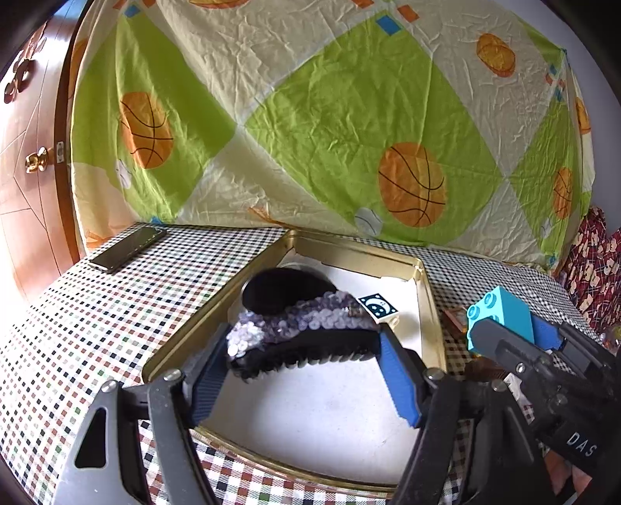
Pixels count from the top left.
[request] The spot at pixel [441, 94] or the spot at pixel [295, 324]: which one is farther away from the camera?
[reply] The spot at pixel [441, 94]
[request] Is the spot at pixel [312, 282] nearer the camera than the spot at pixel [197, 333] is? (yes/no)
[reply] Yes
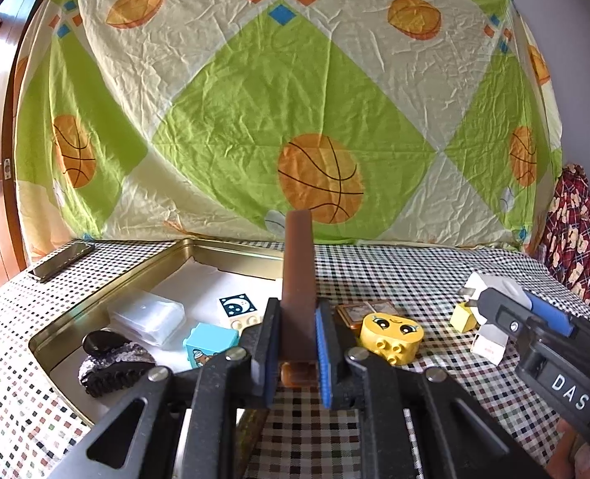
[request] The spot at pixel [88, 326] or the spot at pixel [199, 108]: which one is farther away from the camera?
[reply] The spot at pixel [199, 108]
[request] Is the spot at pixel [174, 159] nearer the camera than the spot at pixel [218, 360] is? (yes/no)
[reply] No
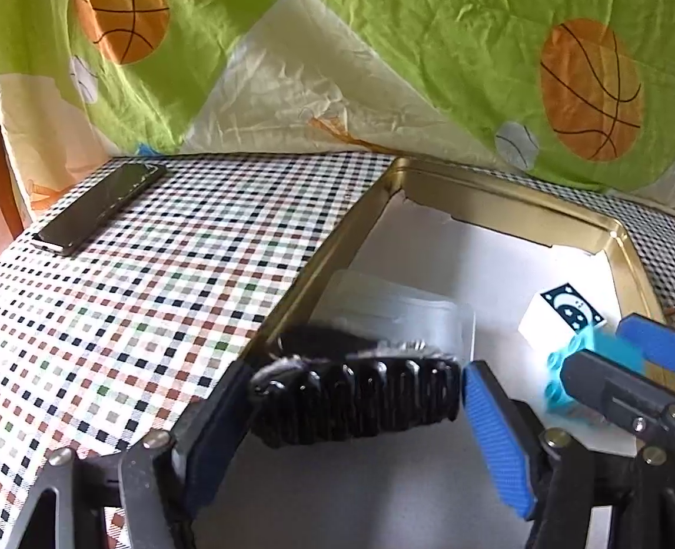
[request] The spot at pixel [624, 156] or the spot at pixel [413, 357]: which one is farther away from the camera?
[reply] The spot at pixel [624, 156]
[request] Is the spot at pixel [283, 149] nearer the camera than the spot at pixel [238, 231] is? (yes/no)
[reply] No
